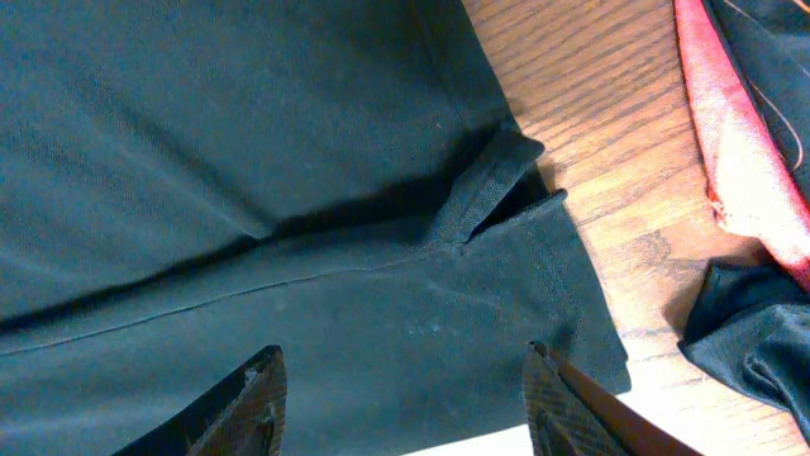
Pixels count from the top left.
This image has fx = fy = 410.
Direction to move the gripper sideways, away from the cloth at 757,169: left.
Best lateral move for the gripper to line up with the fabric at 747,335: right.
The cloth at 757,169 is the target; the vertical direction the fabric at 747,335 needs to travel in the image is up.
